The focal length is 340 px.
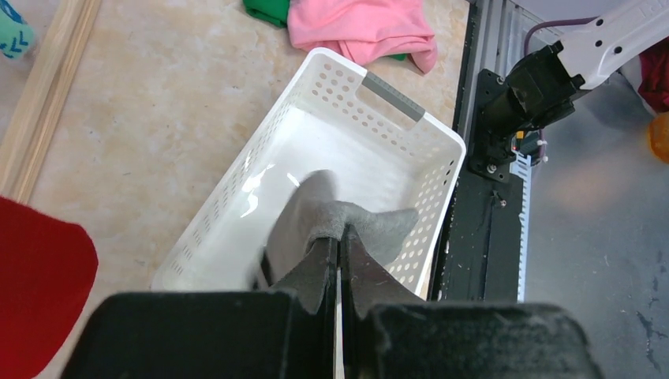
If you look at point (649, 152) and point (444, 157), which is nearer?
point (444, 157)

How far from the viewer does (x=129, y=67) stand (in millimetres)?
378

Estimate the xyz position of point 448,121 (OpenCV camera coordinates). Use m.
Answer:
(0.165, -0.104, 0.516)

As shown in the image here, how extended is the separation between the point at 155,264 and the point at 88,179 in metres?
0.106

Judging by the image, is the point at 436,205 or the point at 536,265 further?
the point at 536,265

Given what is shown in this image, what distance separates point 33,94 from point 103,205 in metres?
0.112

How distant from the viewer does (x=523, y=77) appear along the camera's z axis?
42.7 cm

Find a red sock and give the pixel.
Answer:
[39, 268]

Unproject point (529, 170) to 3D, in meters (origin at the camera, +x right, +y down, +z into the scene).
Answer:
(0.300, -0.029, 0.536)

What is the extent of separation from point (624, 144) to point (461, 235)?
446mm

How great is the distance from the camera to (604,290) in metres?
0.508

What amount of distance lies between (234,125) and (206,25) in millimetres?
142

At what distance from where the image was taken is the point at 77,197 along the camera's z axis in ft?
1.056

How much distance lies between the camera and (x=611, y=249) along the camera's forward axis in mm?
541

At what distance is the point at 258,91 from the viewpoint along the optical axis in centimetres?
42.3

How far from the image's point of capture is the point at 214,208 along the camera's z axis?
302mm

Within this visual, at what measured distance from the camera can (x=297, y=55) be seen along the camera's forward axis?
459 mm

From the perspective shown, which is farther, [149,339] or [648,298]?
[648,298]
